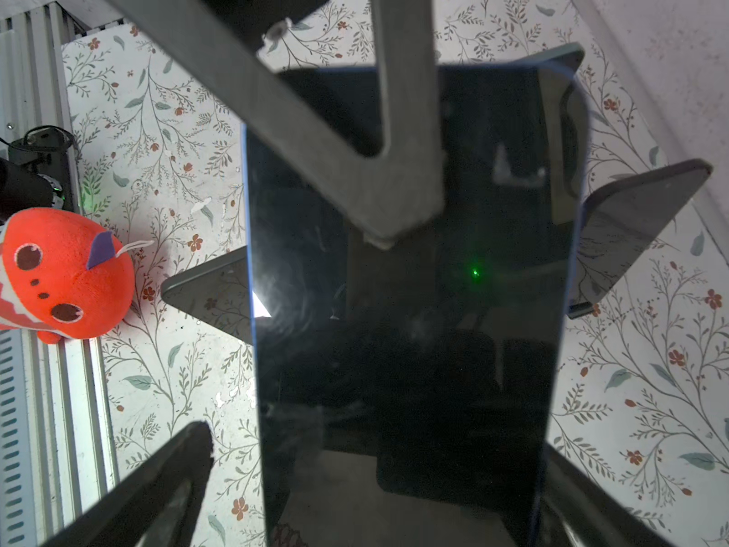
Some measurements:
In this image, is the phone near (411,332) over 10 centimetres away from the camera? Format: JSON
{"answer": false}
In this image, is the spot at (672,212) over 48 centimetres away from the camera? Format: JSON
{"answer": false}
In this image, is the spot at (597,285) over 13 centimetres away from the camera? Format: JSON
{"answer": true}
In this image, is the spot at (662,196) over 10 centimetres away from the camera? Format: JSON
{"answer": true}
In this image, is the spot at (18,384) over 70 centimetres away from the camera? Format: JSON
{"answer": false}
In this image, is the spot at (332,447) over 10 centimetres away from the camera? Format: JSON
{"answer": false}
